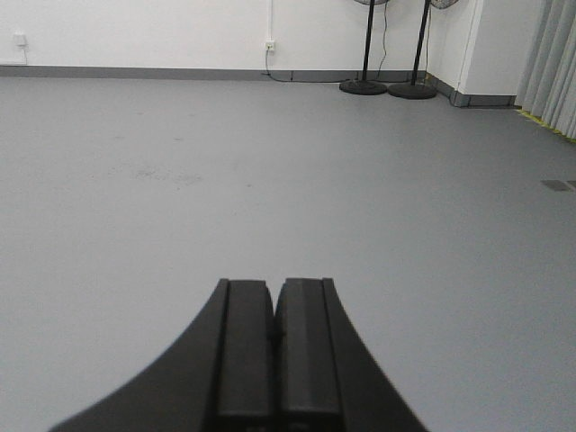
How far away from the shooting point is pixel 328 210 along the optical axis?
1919 mm

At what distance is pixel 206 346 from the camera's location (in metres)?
0.111

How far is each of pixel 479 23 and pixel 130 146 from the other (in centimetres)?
242.7

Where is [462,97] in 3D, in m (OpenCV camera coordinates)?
(1.355, -0.727, 3.286)

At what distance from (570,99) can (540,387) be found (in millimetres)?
2163

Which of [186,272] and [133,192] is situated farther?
[133,192]

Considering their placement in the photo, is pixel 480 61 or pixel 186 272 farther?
pixel 480 61

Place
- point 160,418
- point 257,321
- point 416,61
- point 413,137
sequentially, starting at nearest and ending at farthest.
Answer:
point 160,418 → point 257,321 → point 413,137 → point 416,61

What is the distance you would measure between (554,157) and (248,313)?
2.881 m

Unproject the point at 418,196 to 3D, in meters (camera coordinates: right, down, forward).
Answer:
(0.652, 0.001, 2.057)

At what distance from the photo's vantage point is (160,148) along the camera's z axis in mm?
2482

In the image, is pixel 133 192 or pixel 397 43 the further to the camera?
pixel 397 43

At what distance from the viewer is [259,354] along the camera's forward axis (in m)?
0.110

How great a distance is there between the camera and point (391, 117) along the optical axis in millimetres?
3072

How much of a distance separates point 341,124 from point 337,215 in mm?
1194

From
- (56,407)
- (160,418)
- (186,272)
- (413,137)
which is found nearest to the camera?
(160,418)

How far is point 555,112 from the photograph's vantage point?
285.6 centimetres

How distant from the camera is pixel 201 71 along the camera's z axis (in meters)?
3.818

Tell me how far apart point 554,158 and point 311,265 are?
176.0cm

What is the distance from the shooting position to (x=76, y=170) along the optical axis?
2205mm

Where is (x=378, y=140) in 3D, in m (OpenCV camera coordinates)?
(0.606, -0.335, 2.674)

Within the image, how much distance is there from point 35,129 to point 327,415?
3025 millimetres

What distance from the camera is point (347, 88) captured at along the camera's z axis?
3.637 meters
